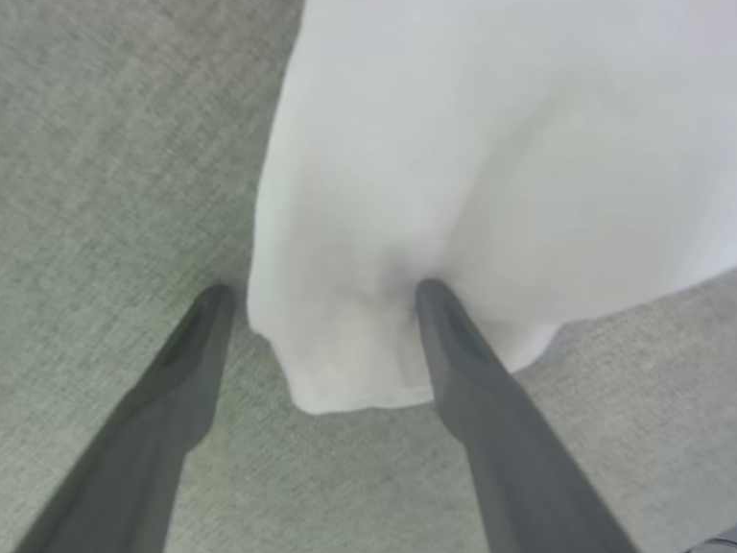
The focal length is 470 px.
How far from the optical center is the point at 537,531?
0.06m

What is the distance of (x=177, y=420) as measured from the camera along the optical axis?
0.07m

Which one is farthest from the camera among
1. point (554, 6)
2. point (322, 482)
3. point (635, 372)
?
point (322, 482)

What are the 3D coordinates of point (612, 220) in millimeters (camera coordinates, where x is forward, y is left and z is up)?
(91, -47, 11)

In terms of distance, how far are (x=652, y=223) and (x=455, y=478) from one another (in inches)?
3.10

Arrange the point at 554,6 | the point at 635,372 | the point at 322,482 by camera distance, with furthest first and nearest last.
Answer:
the point at 322,482 > the point at 635,372 > the point at 554,6

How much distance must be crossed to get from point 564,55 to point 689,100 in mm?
23

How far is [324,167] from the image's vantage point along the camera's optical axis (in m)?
0.09

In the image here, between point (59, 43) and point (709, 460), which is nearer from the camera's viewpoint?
point (59, 43)

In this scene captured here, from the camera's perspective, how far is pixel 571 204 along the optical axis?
9.0 cm

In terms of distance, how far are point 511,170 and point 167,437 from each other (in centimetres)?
7.4

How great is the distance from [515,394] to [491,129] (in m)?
0.04

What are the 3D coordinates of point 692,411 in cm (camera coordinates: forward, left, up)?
(11.6, -7.8, -3.3)

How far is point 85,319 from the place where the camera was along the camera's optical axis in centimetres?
10.4

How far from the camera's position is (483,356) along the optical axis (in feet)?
0.28

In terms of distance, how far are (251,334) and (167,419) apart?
38mm

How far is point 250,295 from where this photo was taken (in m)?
0.10

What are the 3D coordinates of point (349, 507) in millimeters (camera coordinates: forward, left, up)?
(134, 6, -65)

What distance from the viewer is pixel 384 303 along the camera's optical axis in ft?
0.33

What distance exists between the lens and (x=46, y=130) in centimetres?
8.4

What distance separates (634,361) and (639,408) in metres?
0.02

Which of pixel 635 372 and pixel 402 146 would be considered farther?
pixel 635 372

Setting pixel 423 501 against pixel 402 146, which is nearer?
pixel 402 146
